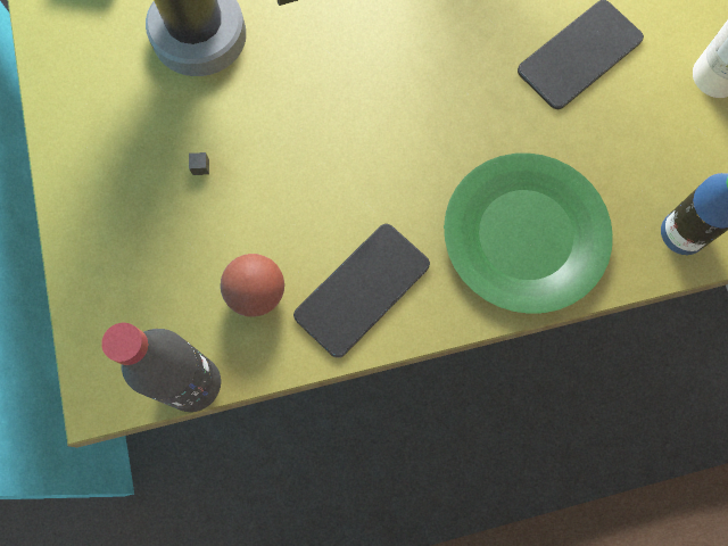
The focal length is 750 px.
camera range to the phone near (580, 54) (inches) ... 35
camera range to the bottle near (711, 209) (inches) ... 29
camera range to the spot at pixel (213, 394) (inches) ... 31
camera range to the cube near (199, 164) (inches) ... 34
camera range to the spot at pixel (542, 217) (inches) ... 33
